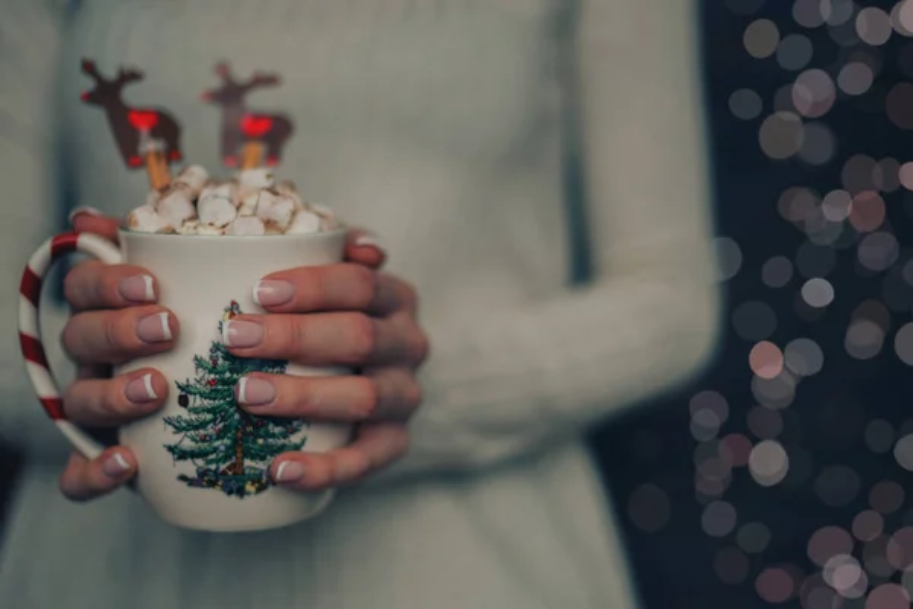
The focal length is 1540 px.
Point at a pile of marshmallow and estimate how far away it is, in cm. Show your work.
Position in the image: (229, 206)
Endpoints: (134, 209), (332, 213)
Apparent span = √((332 - 134)² + (213 - 209)²) = 198 px
True span ≈ 7.2 cm
Distance from the camera = focal length × true span / apparent span = 1540 × 7.2 / 198 = 56.0 cm
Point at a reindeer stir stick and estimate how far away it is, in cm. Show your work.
Position in the image: (136, 125)
Endpoints: (85, 60), (169, 181)
Apparent span = √((169 - 85)² + (181 - 60)²) = 147 px
True span ≈ 5.9 cm
Distance from the camera = focal length × true span / apparent span = 1540 × 5.9 / 147 = 61.8 cm
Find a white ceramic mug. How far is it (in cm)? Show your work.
Position in the image: (200, 376)
Endpoints: (148, 233), (248, 529)
Apparent span = √((248 - 148)² + (529 - 233)²) = 312 px
True span ≈ 11.3 cm
Distance from the camera = focal length × true span / apparent span = 1540 × 11.3 / 312 = 55.8 cm
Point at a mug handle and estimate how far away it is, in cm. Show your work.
Position in the image: (34, 326)
Endpoints: (58, 235), (73, 446)
Apparent span = √((73 - 58)² + (446 - 235)²) = 212 px
True span ≈ 7.9 cm
Distance from the camera = focal length × true span / apparent span = 1540 × 7.9 / 212 = 57.4 cm
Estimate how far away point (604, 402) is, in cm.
72.4
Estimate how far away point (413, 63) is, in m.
0.74
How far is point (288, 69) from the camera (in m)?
0.74
